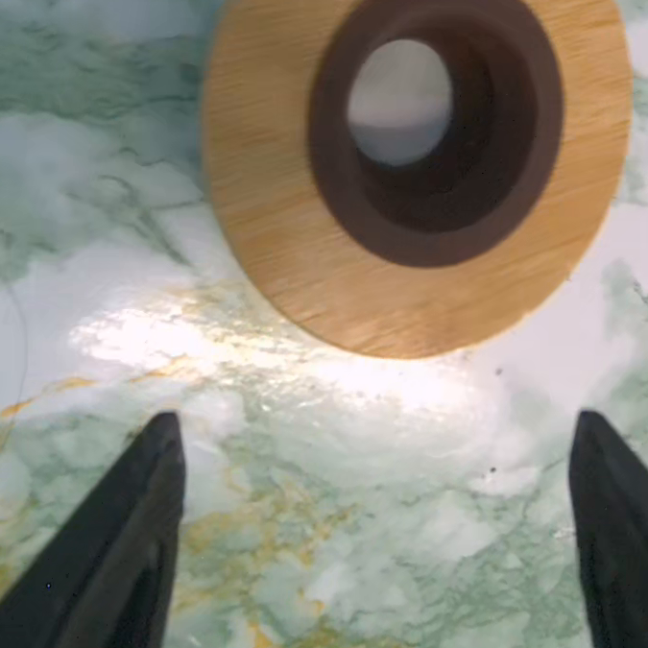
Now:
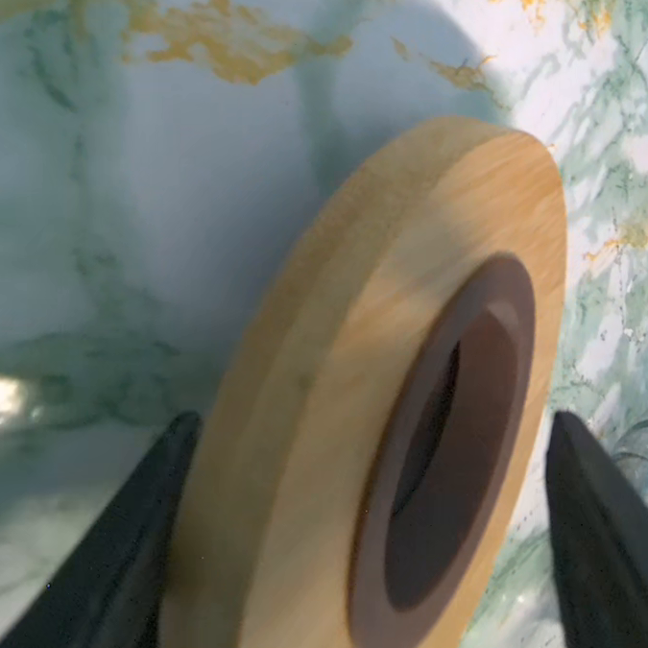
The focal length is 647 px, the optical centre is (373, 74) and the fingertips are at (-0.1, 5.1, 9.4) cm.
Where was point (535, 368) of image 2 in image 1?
[577, 98]
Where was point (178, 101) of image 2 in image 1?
out of view
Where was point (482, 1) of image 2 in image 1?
out of view
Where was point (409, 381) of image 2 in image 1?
[341, 34]
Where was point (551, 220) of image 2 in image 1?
out of view
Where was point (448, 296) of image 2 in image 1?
out of view
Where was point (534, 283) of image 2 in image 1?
[537, 9]
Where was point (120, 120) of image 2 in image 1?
out of view
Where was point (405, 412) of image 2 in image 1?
[340, 57]
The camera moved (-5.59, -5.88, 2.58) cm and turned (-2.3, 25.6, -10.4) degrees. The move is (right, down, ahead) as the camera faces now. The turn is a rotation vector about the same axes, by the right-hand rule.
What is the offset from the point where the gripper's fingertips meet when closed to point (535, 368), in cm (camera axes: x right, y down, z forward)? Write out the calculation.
In image 1: (577, 98)
Lens distortion: small
With the camera's turn undone = (577, 98) rotated by (2.3, -25.6, 10.4) degrees = (277, 80)
Parallax in y = 80 - 368 = -288 px
Pixels from centre = 80 - 74 = 6 px
Depth = (focal length * move down - pixels from centre * move ahead) / parallax = (647 * (-5.88) - 6 * 2.58) / (-288) = (-3804.36 - 15.48) / (-288) = -3819.84 / (-288) = 13.3 cm
Right of the camera ~ 3.3 cm
Down from the camera ~ 5.7 cm
Offset = (right, down, depth) - fingertips = (3.3, 5.7, 13.3) - (-0.1, 5.1, 9.4) = (3.4, 0.6, 3.9) cm
Between the fingers? no
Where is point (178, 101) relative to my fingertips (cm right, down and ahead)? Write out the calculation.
In image 1: out of view, so can't triangulate
Depth ~ 9.0 cm
Right of the camera = (x - centre x) * depth / focal length = (178 - 373) * 9.0 / 647 = -2.7 cm
Down from the camera = (y - centre y) * depth / focal length = (101 - 74) * 9.0 / 647 = 0.4 cm
Offset = (right, down, depth) - fingertips = (-2.7, 0.4, 9.0) - (-0.1, 5.1, 9.4) = (-2.6, -4.7, -0.4) cm
Between the fingers? no
